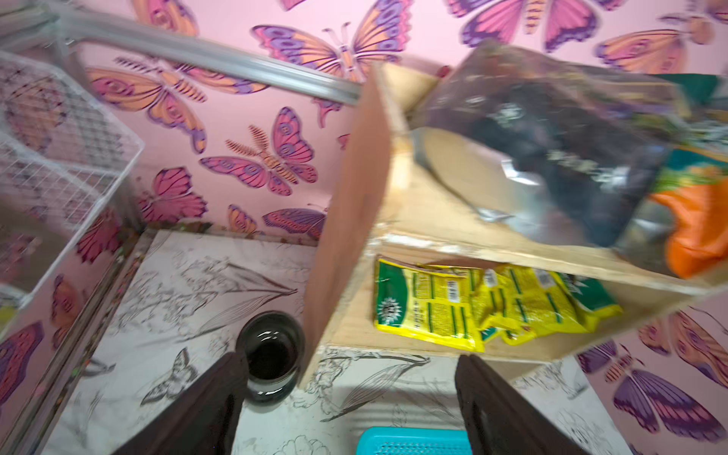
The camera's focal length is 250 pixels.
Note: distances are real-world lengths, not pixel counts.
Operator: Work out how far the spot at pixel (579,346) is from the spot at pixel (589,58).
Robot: ~0.471 meters
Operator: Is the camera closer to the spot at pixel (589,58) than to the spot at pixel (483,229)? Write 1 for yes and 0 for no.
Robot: 0
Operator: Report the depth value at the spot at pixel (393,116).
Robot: ~0.196 meters
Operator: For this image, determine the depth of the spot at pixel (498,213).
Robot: ~0.211 meters
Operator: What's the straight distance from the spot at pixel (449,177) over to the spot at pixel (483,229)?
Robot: ~0.051 meters
